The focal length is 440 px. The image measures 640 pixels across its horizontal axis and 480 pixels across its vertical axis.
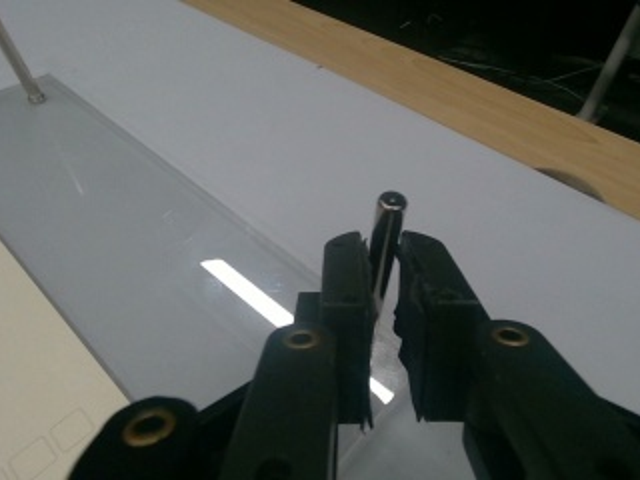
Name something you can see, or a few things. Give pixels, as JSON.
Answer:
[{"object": "thin upright steel pin", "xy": [385, 235]}]

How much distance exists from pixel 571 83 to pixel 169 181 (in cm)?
183.7

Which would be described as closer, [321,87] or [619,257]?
[619,257]

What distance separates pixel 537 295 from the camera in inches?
6.21

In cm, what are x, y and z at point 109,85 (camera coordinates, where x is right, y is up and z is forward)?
(-11.8, 8.7, 25.0)

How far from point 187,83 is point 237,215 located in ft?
0.374

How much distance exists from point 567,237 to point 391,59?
204 millimetres

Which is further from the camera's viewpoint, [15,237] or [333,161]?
[333,161]

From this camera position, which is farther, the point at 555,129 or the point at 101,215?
the point at 555,129

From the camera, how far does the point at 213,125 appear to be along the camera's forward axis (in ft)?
0.739

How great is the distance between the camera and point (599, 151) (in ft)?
0.824

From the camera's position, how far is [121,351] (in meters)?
0.141

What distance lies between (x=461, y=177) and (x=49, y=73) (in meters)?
0.239

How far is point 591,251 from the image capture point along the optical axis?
17.2 cm

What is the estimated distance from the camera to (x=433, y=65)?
32.0cm

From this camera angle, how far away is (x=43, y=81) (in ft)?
0.823

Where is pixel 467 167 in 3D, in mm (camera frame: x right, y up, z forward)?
(71, 35, 207)

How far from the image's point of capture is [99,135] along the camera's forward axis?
0.716ft
